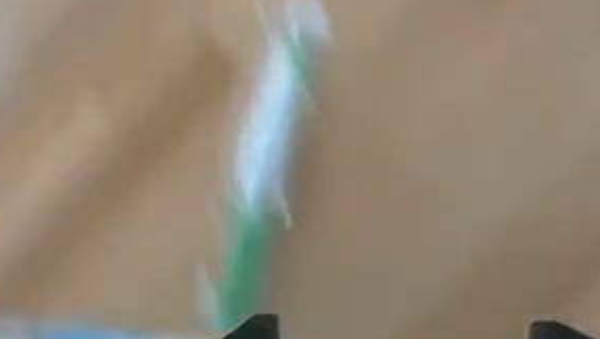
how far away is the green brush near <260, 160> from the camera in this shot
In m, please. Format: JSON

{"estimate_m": 0.255}

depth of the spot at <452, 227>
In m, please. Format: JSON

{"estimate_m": 0.236}

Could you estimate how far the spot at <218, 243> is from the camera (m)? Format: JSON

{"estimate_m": 0.258}

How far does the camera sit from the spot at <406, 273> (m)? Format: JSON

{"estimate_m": 0.239}

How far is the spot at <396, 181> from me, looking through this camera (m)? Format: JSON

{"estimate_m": 0.243}

